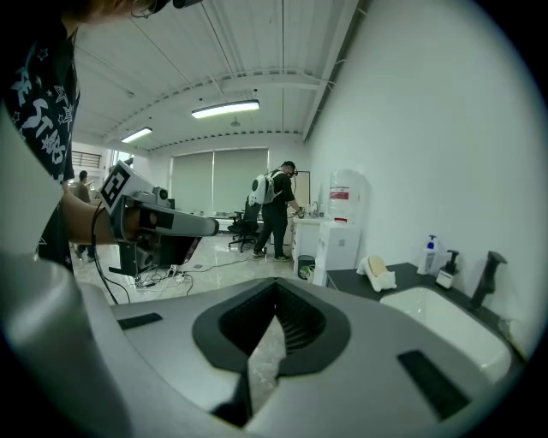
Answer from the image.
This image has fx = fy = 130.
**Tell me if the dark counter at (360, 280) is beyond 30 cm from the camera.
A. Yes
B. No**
A. Yes

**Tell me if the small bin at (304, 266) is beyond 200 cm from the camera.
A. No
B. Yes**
A. No

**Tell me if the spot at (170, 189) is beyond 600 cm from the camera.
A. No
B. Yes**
A. No

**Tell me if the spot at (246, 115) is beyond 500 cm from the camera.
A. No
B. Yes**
A. No

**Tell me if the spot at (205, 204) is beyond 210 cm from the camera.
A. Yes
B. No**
A. Yes

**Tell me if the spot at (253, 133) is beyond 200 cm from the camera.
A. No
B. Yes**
B. Yes

